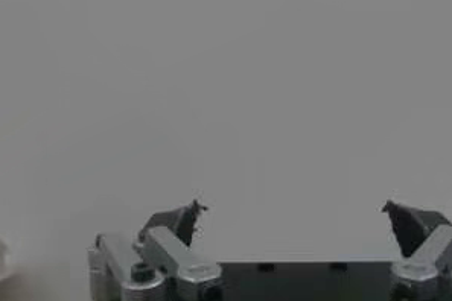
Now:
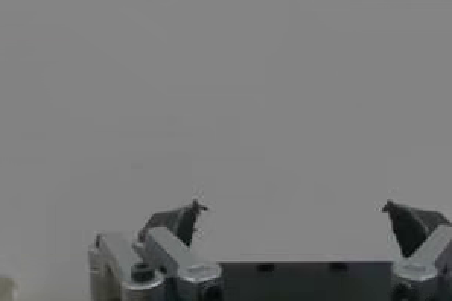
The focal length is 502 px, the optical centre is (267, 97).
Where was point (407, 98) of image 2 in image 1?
[399, 61]
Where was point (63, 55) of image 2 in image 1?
[51, 19]
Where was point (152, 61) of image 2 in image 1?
[143, 24]
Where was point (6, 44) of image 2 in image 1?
out of view
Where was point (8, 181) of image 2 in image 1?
out of view
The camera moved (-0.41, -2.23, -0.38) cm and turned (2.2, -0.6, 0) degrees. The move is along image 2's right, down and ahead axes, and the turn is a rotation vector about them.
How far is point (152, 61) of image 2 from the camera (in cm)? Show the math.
Match in image 1: (143, 24)
Lens distortion: small
Corrected for the turn = (143, 24) rotated by (-2.2, 0.6, 0) degrees = (149, 44)
Shift in y = 44 - 61 = -17 px
Pixels from centre = 44 - 97 = -53 px
Depth = (focal length * move down - pixels from centre * move ahead) / shift = (502 * (-2.23) - (-53) * (-0.38)) / (-17) = (-1119.46 - 20.14) / (-17) = -1139.6 / (-17) = 67.0 cm
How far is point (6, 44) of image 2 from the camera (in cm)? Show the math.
Match in image 1: out of view, so can't triangulate
Estimated depth ≈ 69.6 cm
